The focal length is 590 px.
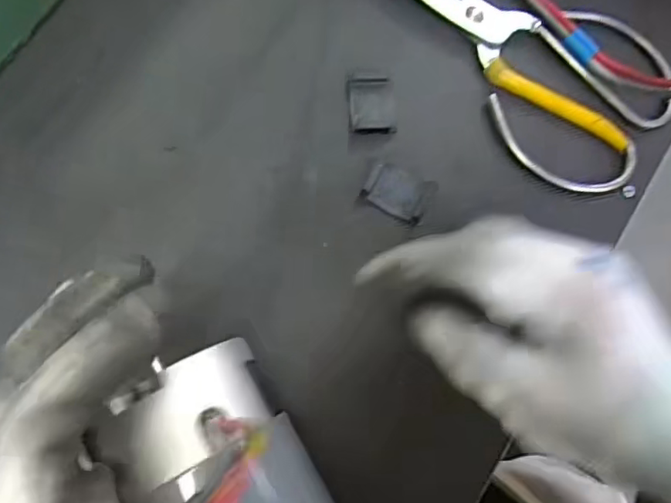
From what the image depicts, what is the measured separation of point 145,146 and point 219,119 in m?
0.04

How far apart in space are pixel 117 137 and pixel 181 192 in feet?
0.16

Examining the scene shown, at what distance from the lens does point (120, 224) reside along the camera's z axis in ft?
1.01

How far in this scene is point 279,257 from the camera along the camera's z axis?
1.033 feet

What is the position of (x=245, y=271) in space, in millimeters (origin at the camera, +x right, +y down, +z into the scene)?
(-47, 11, 310)

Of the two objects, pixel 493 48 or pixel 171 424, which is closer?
pixel 171 424

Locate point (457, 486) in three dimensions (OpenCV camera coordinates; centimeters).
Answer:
(6.2, 12.0, 30.2)

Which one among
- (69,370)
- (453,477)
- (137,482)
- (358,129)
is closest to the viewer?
(69,370)

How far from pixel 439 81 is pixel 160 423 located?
0.24 m

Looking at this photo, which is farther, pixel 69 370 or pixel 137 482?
pixel 137 482

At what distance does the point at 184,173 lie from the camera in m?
0.32

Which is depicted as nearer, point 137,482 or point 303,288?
point 137,482

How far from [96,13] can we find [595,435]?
1.100ft

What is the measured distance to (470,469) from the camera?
301 mm

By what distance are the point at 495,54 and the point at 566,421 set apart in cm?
22.2

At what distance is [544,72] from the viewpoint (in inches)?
13.65

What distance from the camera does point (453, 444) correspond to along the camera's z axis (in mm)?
307

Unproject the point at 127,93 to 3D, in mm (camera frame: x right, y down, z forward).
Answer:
(-117, -89, 332)

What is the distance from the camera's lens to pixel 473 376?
0.22 m

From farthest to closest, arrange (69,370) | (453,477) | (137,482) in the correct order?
(453,477) → (137,482) → (69,370)

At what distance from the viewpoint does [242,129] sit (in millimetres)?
331

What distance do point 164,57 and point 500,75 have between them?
194 millimetres

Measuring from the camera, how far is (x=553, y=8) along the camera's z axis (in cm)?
34.6
